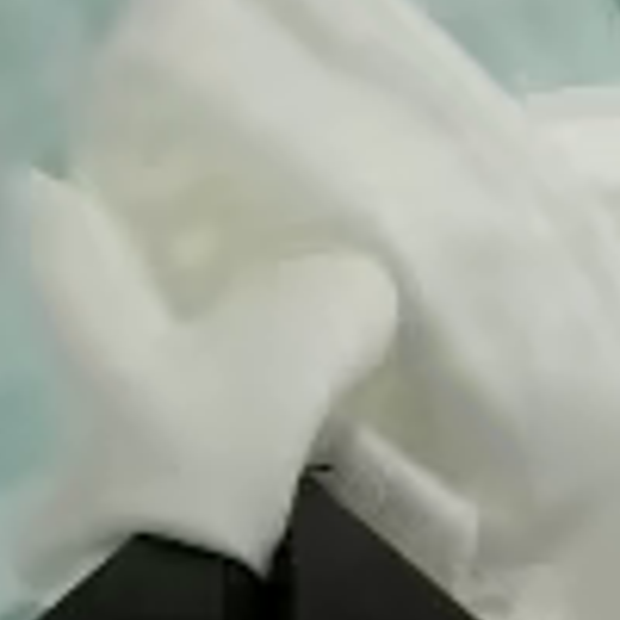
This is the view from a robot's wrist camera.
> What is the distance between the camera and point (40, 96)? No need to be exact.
It's about 67 cm away.
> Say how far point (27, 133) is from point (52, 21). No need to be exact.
Roughly 6 cm in a straight line.
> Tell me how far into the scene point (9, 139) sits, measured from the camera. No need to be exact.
It's 65 cm away.
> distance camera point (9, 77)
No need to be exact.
Maybe 67 cm.
